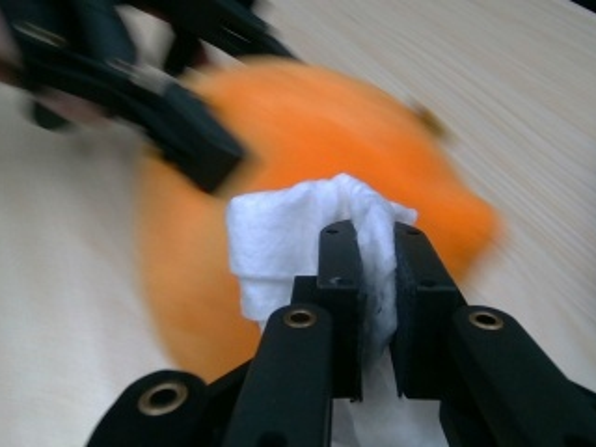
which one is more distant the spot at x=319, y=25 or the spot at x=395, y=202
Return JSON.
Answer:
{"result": "spot at x=319, y=25"}
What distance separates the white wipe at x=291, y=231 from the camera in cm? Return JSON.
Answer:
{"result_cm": 9.1}
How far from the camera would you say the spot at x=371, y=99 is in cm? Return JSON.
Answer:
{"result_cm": 13.2}
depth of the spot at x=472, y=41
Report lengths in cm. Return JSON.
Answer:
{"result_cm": 36.6}
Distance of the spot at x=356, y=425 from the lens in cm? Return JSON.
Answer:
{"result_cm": 8.0}
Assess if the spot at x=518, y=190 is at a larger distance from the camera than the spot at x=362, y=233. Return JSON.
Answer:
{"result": true}
